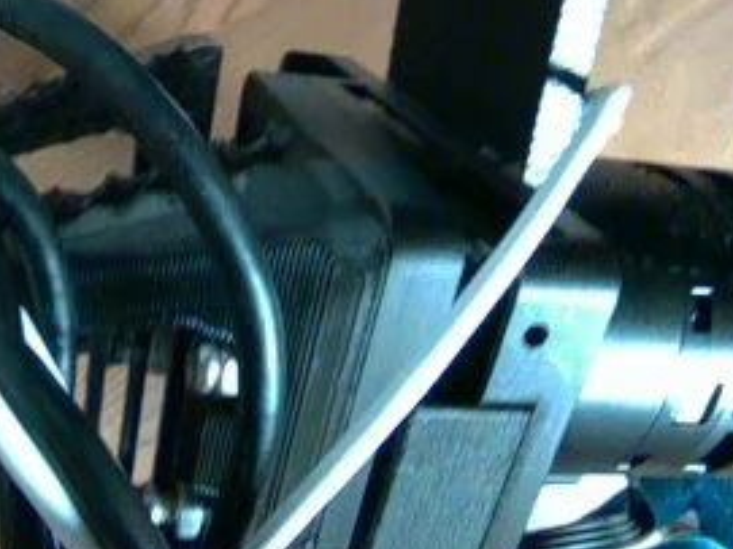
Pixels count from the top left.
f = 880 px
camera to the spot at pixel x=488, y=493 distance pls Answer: The spot at pixel x=488, y=493 sits about 12.3 centimetres away.
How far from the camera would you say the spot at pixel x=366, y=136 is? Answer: I'd estimate 13.5 centimetres.
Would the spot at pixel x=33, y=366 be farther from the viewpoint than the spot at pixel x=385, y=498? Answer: No
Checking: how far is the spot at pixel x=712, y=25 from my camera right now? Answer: It's 82.3 centimetres away.
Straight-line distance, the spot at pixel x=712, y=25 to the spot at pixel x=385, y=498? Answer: My estimate is 79.3 centimetres.
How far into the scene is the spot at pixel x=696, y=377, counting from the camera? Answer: Its depth is about 14.5 centimetres.
